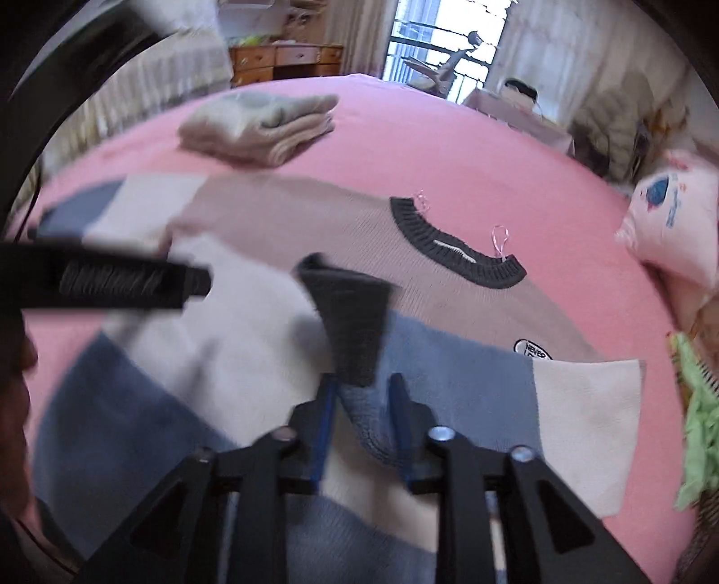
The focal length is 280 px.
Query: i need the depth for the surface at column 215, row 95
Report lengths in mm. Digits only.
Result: 562
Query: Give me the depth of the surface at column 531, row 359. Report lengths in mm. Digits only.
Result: 195
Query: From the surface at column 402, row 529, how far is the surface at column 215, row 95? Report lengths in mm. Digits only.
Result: 942
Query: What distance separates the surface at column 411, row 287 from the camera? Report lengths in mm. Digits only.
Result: 228
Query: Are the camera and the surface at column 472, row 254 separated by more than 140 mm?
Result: yes
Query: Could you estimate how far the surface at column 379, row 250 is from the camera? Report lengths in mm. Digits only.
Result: 250
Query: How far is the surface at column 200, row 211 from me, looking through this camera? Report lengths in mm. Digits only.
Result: 243
